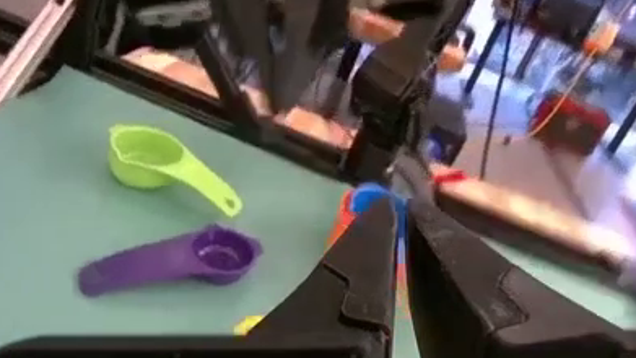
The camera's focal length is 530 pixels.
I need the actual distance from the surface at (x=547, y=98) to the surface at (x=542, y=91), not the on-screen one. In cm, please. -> approximately 7.0 centimeters
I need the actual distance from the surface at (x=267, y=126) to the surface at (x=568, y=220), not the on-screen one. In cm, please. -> approximately 44.9 centimeters
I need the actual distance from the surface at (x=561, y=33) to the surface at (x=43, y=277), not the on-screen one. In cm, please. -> approximately 365.1 centimeters
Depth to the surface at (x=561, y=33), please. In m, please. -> approximately 3.366 meters
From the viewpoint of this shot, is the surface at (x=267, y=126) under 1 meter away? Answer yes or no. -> yes
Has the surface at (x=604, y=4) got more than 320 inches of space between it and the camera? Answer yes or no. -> no
